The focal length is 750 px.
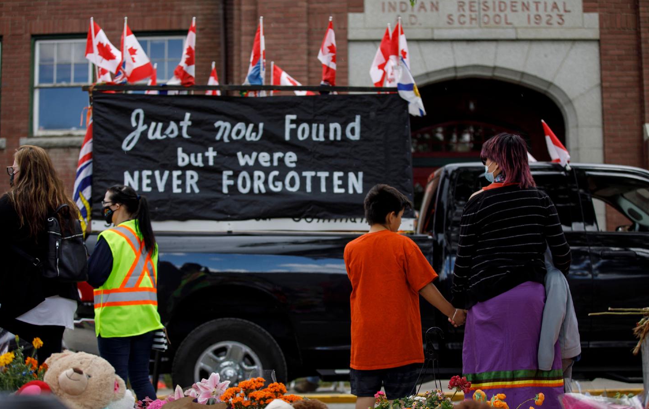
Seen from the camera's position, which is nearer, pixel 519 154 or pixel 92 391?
pixel 92 391

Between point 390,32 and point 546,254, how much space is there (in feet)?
12.8

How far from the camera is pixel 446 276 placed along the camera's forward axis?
6.02 m

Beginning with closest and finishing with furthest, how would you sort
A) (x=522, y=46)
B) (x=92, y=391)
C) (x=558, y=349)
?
1. (x=92, y=391)
2. (x=558, y=349)
3. (x=522, y=46)

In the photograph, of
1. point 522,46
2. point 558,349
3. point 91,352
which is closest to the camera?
point 558,349

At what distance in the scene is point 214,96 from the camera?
6.80 m

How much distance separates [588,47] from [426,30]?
245cm

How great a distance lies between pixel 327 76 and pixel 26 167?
3.89m

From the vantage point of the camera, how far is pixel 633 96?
11.1 metres

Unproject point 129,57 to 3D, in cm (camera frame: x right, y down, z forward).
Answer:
(-196, -148, 752)

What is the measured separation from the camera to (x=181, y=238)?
6.23 metres

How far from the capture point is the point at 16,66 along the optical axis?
12.1m

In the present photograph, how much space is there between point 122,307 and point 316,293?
1.74 m

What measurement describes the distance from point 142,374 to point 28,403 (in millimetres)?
3802

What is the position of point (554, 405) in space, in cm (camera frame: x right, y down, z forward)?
(118, 102, 381)

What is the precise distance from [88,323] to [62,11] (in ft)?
25.3

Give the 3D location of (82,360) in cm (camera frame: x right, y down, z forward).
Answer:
(-95, 61, 291)

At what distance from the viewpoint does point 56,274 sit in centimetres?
450

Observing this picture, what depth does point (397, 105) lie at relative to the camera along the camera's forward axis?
22.0 ft

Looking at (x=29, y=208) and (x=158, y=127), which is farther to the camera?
(x=158, y=127)

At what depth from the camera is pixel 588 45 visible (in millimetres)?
11154

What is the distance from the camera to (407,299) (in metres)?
4.23

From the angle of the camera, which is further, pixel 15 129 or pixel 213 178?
pixel 15 129
